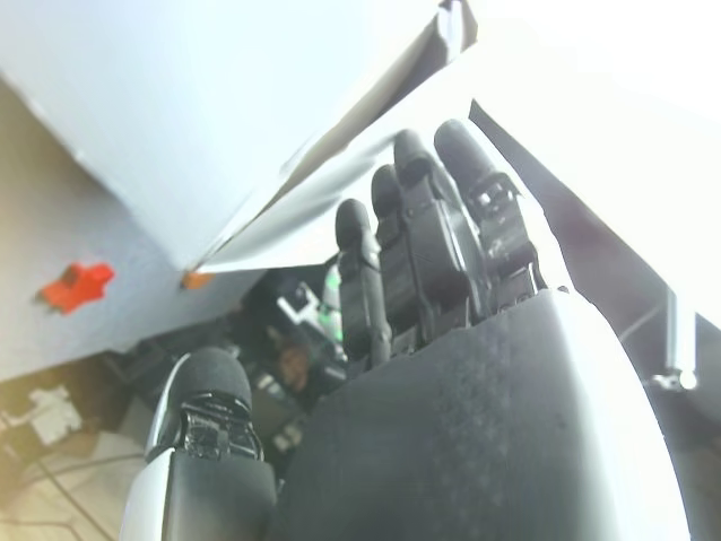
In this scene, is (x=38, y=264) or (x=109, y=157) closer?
(x=109, y=157)

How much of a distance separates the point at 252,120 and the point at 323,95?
26 mm

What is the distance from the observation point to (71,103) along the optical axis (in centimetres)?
14.9

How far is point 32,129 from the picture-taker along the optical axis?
0.786 ft

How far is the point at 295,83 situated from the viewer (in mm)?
132

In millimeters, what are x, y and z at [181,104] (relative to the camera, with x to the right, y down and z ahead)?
(-64, -59, 140)

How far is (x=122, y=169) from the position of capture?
145 millimetres

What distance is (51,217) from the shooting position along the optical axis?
11.88 inches

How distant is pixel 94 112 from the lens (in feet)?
0.48

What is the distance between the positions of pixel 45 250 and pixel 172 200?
265mm

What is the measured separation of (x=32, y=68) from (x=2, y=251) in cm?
20.6

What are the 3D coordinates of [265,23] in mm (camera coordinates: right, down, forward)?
(-33, -85, 134)

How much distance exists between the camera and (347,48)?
128 millimetres

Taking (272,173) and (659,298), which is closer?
(272,173)

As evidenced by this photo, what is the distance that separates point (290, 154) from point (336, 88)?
27 millimetres

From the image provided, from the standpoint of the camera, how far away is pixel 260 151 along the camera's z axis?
0.14 meters

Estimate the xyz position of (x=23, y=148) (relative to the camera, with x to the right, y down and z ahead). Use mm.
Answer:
(-210, -76, 244)

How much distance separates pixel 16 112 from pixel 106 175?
141 mm

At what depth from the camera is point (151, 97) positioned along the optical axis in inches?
5.60

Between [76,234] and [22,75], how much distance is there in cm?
21.9
